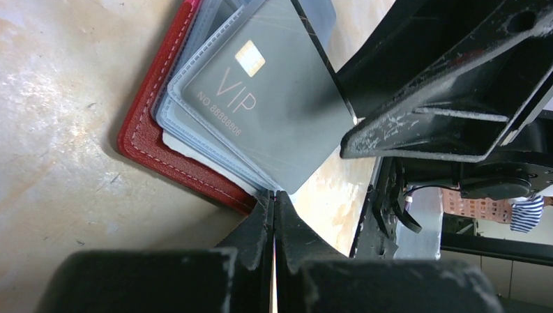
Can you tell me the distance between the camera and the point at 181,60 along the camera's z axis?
102 mm

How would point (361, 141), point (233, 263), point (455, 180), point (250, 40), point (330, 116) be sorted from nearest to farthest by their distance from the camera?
1. point (233, 263)
2. point (250, 40)
3. point (361, 141)
4. point (330, 116)
5. point (455, 180)

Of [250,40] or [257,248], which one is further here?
[250,40]

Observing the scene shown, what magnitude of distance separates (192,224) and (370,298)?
0.097 m

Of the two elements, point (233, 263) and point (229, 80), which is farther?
point (229, 80)

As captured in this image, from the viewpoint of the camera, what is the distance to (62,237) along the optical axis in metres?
0.079

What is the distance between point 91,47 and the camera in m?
0.085

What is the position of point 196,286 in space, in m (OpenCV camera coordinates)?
(-0.008, 0.013, 0.031)

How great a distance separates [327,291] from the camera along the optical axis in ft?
0.100

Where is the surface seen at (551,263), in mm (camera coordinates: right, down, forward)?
(3121, 1218, 3399)

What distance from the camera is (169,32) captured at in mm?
102

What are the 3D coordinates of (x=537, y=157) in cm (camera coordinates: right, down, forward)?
(23.3, 0.1, 26.8)

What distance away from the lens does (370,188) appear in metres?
0.306

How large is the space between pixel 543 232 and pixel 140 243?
186.91 inches

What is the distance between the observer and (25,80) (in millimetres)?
73

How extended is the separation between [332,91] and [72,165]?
107 mm

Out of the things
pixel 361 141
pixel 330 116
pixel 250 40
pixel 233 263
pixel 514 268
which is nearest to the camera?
pixel 233 263

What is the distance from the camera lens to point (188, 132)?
0.103 m

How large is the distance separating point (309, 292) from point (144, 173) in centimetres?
8.4

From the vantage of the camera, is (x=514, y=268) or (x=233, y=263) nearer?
(x=233, y=263)

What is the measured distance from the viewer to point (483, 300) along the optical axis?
3.0 centimetres

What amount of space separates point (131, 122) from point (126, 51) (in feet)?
0.076

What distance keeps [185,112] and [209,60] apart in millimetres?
19
